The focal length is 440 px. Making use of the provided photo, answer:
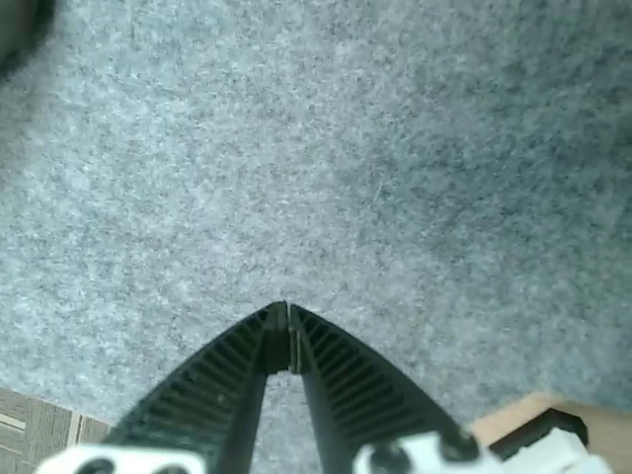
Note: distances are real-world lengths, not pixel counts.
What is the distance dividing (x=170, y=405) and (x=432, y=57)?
0.134m

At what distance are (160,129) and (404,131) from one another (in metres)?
0.094

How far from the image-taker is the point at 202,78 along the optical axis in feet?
0.547

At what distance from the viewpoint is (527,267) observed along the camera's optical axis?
0.169 meters

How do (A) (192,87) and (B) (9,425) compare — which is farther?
(B) (9,425)

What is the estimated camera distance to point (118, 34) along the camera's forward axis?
6.56 inches

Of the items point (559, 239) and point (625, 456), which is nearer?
point (559, 239)

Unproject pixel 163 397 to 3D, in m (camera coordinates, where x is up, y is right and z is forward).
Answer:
(-0.032, -0.031, 0.091)

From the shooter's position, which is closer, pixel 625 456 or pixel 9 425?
pixel 625 456

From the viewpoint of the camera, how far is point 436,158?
163mm

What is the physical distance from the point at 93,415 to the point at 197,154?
14.1 cm

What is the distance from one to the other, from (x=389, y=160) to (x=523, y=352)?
0.092 m

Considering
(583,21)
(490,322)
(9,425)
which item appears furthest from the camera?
(9,425)

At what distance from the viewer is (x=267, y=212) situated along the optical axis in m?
0.178

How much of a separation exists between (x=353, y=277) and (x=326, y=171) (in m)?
0.044

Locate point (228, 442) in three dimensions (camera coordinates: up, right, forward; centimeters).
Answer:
(-3.7, -1.5, 8.0)

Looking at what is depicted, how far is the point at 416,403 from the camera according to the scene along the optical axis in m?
0.088

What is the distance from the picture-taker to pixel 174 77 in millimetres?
168

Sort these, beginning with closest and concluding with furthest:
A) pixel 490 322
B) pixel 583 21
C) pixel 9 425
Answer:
pixel 583 21 < pixel 490 322 < pixel 9 425

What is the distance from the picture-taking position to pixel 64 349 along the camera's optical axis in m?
0.209

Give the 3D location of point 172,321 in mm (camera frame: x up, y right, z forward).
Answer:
(-37, -63, 197)

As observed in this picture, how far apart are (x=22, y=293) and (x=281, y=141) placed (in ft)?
0.460

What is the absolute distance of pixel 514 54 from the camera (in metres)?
0.150
